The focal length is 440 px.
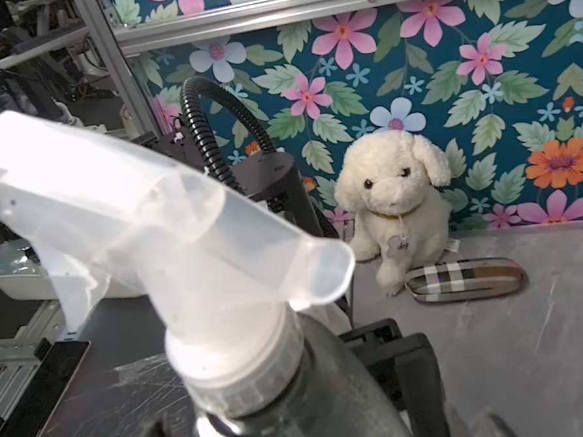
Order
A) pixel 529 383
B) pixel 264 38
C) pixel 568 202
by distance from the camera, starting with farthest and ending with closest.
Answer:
pixel 568 202, pixel 264 38, pixel 529 383

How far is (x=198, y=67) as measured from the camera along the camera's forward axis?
0.657 meters

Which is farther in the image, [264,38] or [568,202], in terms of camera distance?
[568,202]

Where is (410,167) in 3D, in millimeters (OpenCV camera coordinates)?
(164, -66, 586)

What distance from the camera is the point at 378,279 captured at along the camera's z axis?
68.3cm

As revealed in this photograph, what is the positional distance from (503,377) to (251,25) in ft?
1.740

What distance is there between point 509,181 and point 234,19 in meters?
0.489

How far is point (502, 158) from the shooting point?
680 millimetres

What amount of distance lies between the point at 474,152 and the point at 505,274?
7.21 inches

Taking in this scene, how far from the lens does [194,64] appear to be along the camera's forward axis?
2.148 feet

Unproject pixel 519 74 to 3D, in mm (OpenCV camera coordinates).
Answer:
(322, -190, 596)

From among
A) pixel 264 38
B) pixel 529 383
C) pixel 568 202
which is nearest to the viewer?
pixel 529 383

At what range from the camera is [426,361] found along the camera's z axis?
0.199 meters

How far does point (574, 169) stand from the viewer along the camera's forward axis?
675 millimetres

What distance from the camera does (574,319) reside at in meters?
0.579

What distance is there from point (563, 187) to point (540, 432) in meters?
0.374

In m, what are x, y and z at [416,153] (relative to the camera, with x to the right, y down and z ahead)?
(0.170, -0.083, 0.582)

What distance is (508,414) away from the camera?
0.517 metres

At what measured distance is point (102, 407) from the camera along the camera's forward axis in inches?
26.31

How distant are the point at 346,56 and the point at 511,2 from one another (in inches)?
8.64

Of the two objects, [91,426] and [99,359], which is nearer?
[91,426]

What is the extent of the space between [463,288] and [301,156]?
31.4cm
